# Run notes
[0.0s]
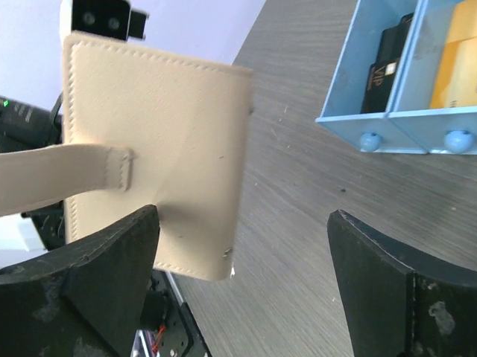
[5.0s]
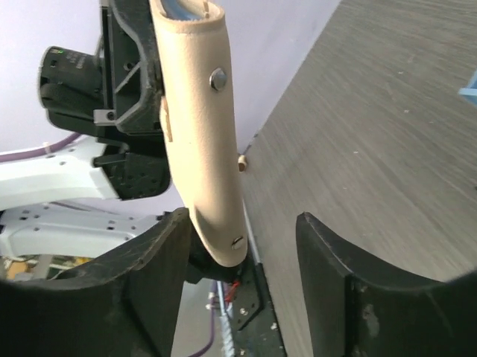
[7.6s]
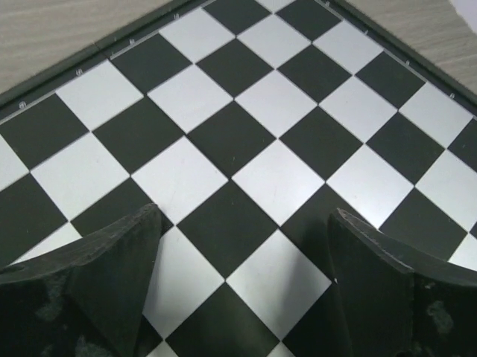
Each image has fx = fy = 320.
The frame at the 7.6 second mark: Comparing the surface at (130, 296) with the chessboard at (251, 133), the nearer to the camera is the surface at (130, 296).
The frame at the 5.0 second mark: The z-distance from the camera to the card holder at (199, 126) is 101 mm.
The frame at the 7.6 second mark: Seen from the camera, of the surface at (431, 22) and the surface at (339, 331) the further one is the surface at (431, 22).
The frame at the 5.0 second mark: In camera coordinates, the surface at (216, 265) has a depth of 485 mm.
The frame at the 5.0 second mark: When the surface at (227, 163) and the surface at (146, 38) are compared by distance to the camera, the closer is the surface at (227, 163).
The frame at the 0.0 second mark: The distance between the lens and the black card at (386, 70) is 319 mm.
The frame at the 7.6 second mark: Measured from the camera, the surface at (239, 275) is 148 mm away.
